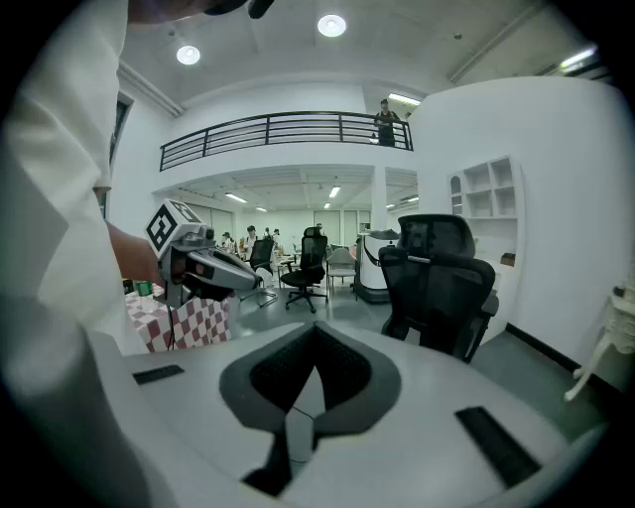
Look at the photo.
How far from pixel (299, 308) is pixel (294, 155) in meters? Answer in a sentence.
The distance is about 2.68 metres.

Please identify which of pixel (378, 275) and pixel (294, 155) is nearest the camera. Tell me briefly.
Closer: pixel (378, 275)

how far is pixel (377, 172) from pixel (221, 321) in real life
Give it in meters. Tell me briefly.
roughly 3.23 metres

How far away from the viewer does pixel (221, 321) sit in meters? Tell me briefly.
About 1.01 metres from the camera.

How far from the camera would you say pixel (377, 172) is in meters? Tell me briefly.
Around 2.58 metres.

Which has more distance from the camera: pixel (299, 308) or pixel (281, 130)? Tell me briefly.
Pixel (281, 130), by depth.

Find the distance between pixel (378, 275) and pixel (203, 267). Give it in meters. Tell me briefly.
2.12 metres

